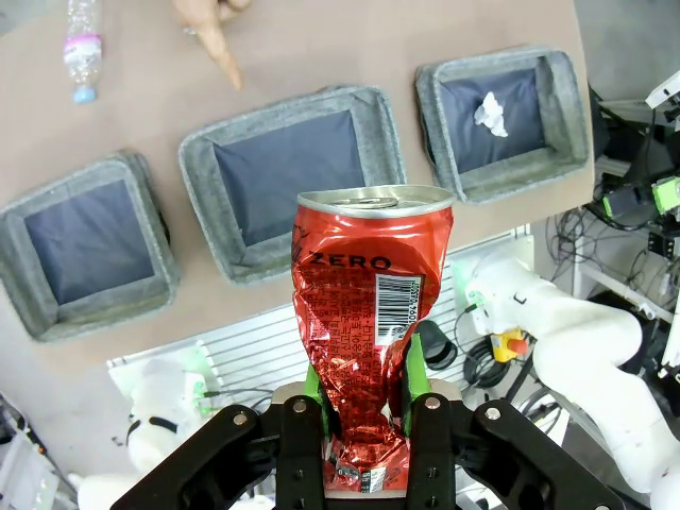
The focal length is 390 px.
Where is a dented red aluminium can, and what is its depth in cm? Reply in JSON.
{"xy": [369, 244], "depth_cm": 11.1}
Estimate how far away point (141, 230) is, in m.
0.527
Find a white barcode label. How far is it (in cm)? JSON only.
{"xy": [397, 292], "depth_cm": 11.6}
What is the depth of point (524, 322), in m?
0.727
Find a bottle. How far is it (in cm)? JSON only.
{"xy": [83, 37], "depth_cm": 36.9}
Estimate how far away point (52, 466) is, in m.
1.620
